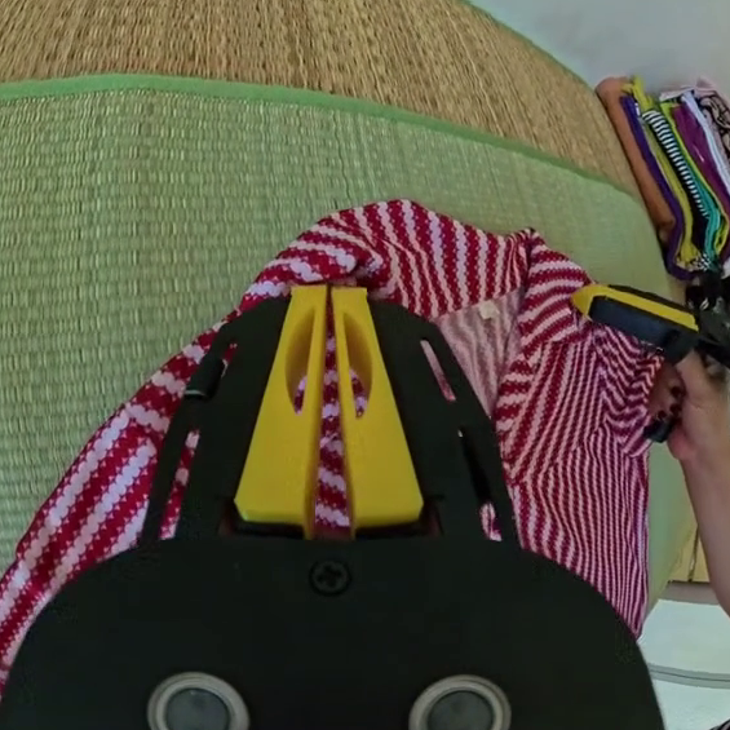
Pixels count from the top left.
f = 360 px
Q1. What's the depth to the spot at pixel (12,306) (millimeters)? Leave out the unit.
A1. 112

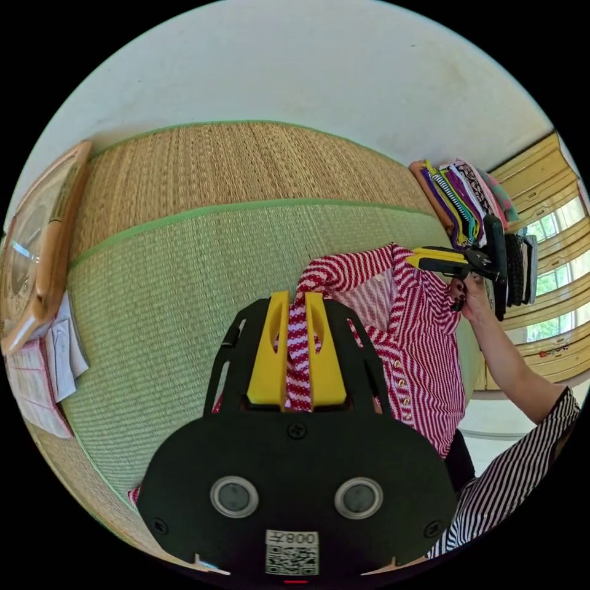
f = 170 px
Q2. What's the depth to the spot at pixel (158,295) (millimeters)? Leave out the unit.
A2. 151

